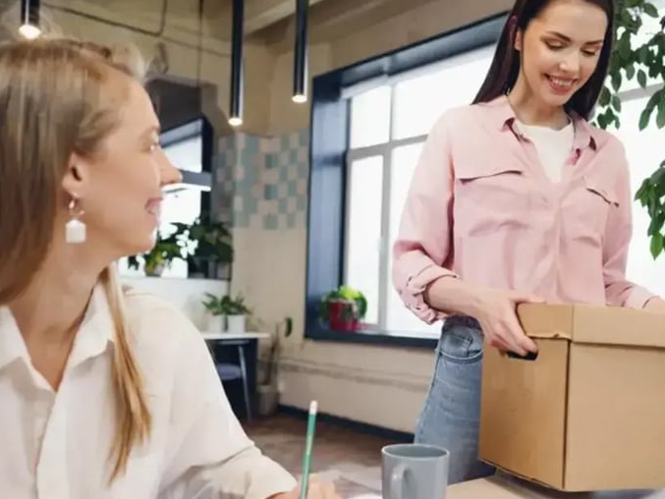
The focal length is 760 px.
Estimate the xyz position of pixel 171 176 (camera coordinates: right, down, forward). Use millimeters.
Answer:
(-200, -91, 985)

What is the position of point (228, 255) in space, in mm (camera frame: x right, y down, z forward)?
(-738, 48, 5560)

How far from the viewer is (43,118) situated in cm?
87

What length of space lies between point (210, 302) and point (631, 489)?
4671 mm

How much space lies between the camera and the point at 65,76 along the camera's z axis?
91cm

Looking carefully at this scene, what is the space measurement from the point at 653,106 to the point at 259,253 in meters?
4.03

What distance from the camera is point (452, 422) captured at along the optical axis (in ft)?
3.92

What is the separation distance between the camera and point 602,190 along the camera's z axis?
1.24 metres

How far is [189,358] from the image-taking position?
1049mm

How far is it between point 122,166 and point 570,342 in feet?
1.90

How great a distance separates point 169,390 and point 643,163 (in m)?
3.05

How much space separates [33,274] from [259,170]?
16.4ft

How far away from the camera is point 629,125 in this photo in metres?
3.54

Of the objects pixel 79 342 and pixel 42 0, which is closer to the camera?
pixel 79 342

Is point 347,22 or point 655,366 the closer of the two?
point 655,366

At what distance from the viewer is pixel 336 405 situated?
16.7 feet

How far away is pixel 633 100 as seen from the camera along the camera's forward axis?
139 inches

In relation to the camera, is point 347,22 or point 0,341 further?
point 347,22

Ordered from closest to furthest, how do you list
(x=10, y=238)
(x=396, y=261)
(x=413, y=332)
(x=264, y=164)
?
(x=10, y=238) < (x=396, y=261) < (x=413, y=332) < (x=264, y=164)

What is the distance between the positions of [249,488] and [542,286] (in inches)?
22.1

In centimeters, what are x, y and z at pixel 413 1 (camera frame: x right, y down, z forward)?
(49, -150, 465)

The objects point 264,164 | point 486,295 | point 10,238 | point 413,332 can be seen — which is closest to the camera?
point 10,238

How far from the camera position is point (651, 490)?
1008 millimetres
